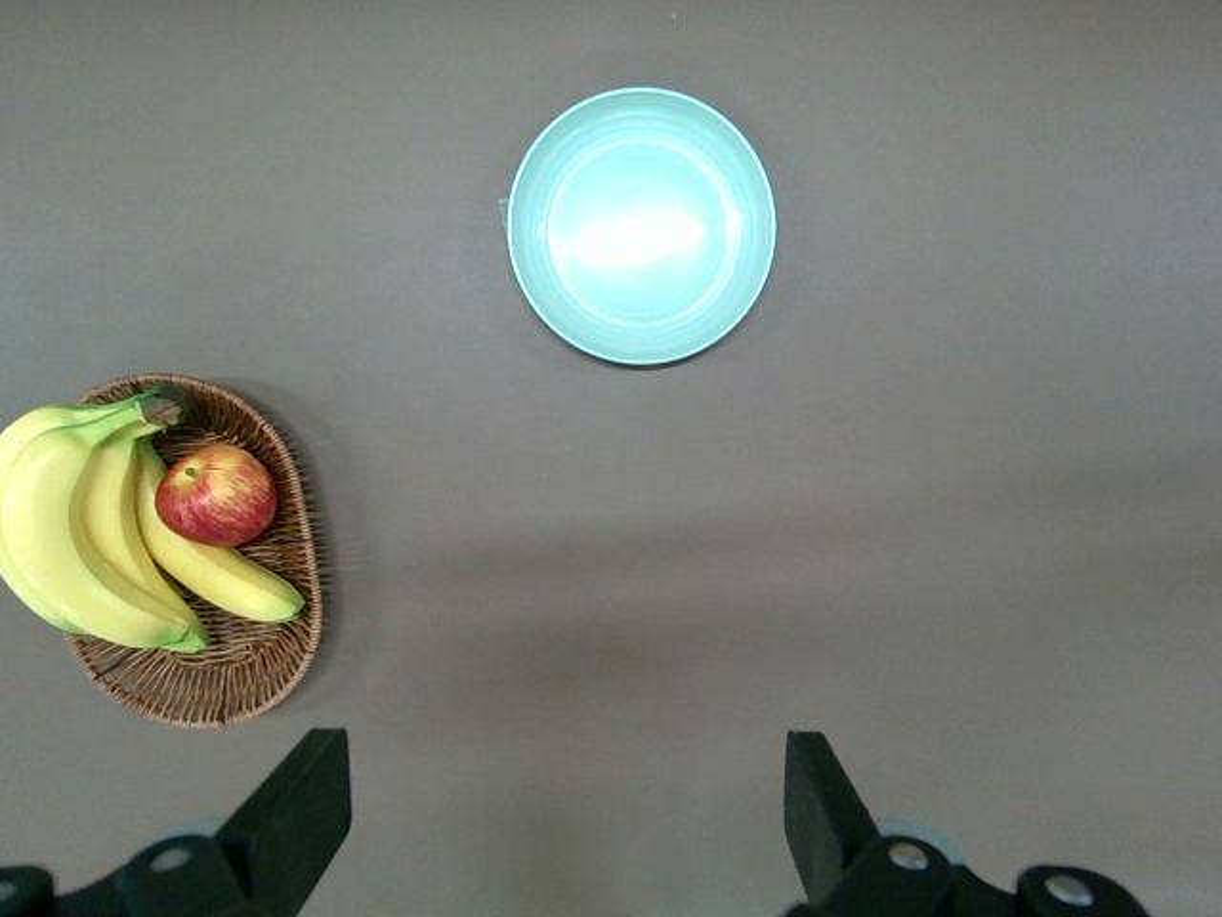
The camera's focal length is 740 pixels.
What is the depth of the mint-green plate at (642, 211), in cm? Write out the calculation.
True span ~ 19.8 cm
Edge pixels: (640, 88), (640, 363)
Span in pixels = 363 - 88 = 275 px
Depth = focal length * true span / span in pixels = 740 * 19.8 / 275 = 53.3 cm
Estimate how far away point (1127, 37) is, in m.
0.550
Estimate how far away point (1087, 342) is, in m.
0.580
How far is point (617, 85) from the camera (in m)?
0.551
